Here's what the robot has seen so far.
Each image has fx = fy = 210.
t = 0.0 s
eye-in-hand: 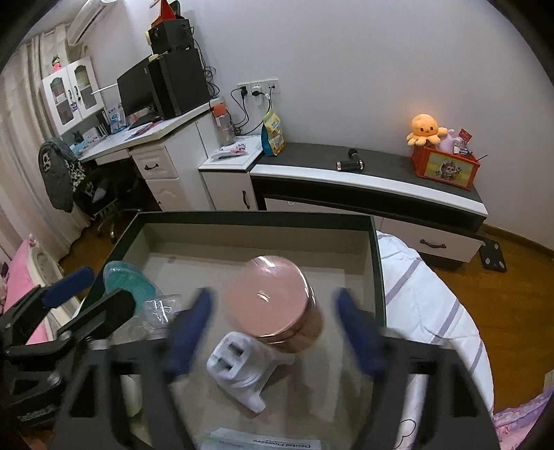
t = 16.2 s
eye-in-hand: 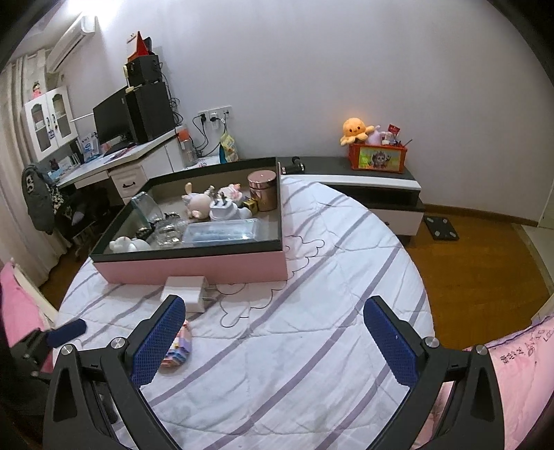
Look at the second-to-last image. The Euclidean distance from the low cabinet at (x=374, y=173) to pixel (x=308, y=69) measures 61.5 centimetres.
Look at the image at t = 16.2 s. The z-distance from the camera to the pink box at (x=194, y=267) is 22.2 centimetres.
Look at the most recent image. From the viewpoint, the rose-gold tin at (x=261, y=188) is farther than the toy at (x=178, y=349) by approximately 14.8 centimetres.
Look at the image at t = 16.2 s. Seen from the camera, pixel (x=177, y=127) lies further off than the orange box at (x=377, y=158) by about 18.0 centimetres.
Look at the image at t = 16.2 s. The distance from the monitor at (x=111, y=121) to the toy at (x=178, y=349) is 180.0 centimetres.
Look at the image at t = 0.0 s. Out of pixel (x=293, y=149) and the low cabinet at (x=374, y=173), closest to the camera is the low cabinet at (x=374, y=173).
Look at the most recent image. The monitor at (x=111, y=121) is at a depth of 110.9 centimetres.
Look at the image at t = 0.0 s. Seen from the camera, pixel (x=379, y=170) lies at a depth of 85.3 centimetres.
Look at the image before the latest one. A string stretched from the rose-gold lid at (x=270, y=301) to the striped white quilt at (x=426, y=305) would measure 16.6 centimetres.
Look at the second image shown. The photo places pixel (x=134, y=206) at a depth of 30.3 centimetres.
